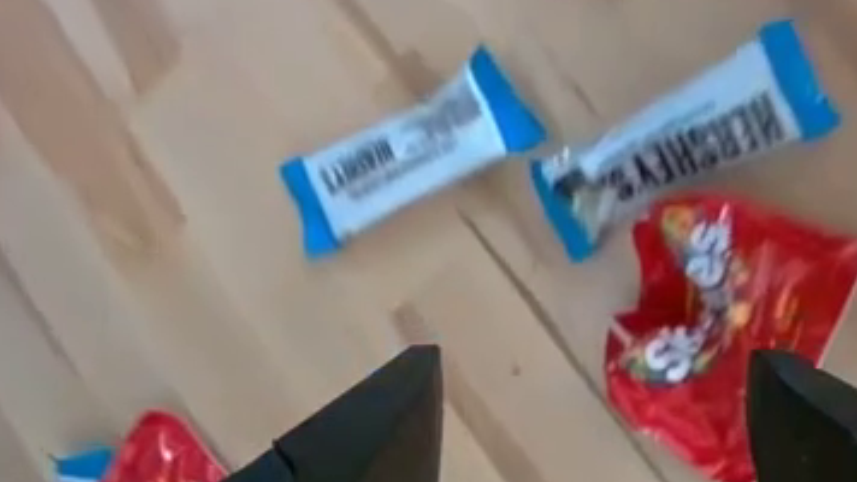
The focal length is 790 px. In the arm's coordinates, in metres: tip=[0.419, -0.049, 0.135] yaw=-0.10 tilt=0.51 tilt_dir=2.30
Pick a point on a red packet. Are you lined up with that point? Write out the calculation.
Red packet: pixel (735, 321)
Where the gripper would land: (739, 315)
Error right in the picture ≈ -0.002 m
Error up in the picture ≈ -0.001 m
Picture right, in the arm's axes = (cos(yaw), sin(yaw)) = (cos(-0.10), sin(-0.10)) = (0.995, -0.100)
Picture up, in the arm's axes = (-sin(yaw), cos(yaw)) = (0.100, 0.995)
Move = error right · picture right + error up · picture up = -0.002 · (0.995, -0.100) + (-0.001) · (0.100, 0.995) = (-0.002, -0.001) m
Target = tip + move = (0.419, -0.049) + (-0.002, -0.001) = (0.417, -0.050) m
Distance to move = √((-0.002)² + (-0.001)²) = 0.002 m
Lined up (within 0.02 m)? 0.002 < 0.02, so yes
